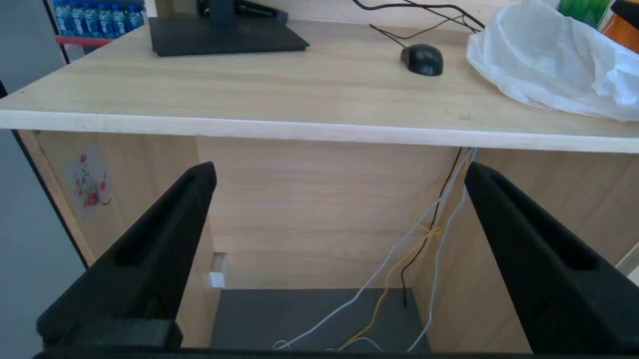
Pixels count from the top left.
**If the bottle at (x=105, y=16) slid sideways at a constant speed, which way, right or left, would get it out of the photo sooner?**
left

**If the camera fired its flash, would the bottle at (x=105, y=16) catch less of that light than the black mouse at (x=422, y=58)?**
yes

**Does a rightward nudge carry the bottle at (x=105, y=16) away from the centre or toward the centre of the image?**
toward the centre

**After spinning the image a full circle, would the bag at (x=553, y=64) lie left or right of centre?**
right

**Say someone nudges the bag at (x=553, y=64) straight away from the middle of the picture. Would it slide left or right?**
right

